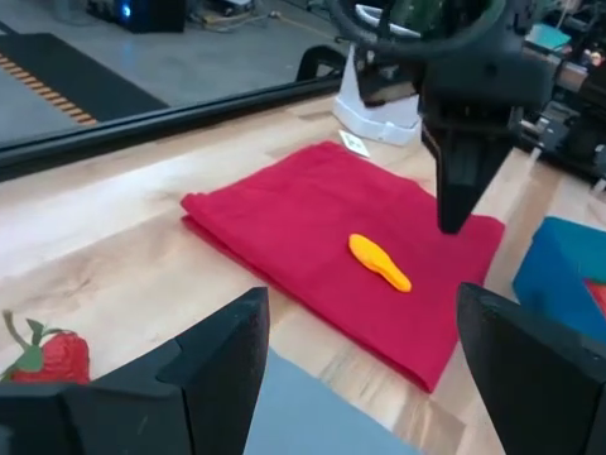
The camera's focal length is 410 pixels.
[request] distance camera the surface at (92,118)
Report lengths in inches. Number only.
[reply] 78
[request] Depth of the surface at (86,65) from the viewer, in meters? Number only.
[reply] 2.42
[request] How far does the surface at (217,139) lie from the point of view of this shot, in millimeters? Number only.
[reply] 447
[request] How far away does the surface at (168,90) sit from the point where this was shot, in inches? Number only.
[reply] 95
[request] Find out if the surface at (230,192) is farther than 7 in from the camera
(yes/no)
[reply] yes
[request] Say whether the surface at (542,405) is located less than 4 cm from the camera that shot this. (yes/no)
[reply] no
